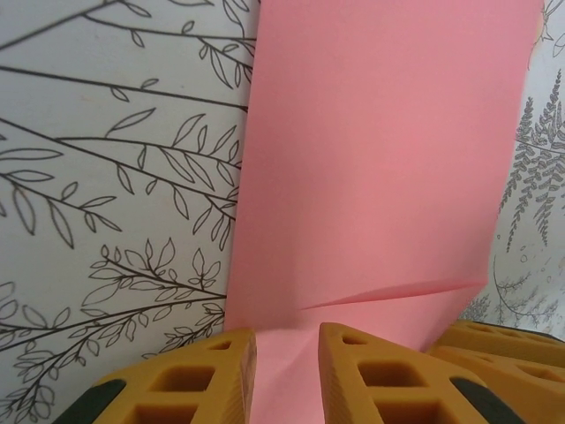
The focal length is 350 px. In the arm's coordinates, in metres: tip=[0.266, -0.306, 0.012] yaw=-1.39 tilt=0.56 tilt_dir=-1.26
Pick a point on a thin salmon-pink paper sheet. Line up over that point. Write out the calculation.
Thin salmon-pink paper sheet: at (385, 102)
Where the gripper would land: (279, 334)
Error right in the image ≈ 0.032 m
Error up in the image ≈ 0.060 m
Image right, in the arm's axes = (cos(yaw), sin(yaw)) = (cos(-1.39), sin(-1.39)) = (0.180, -0.984)
Image up, in the arm's axes = (-sin(yaw), cos(yaw)) = (0.984, 0.180)
Move = error right × image right + error up × image up = 0.032 × (0.180, -0.984) + 0.060 × (0.984, 0.180) = (0.065, -0.021) m
Target = tip + move = (0.266, -0.306) + (0.065, -0.021) = (0.331, -0.327) m
Distance to move = √(0.065² + (-0.021)²) = 0.068 m
Lined up already (within 0.02 m)? 0.068 ≥ 0.02, so no
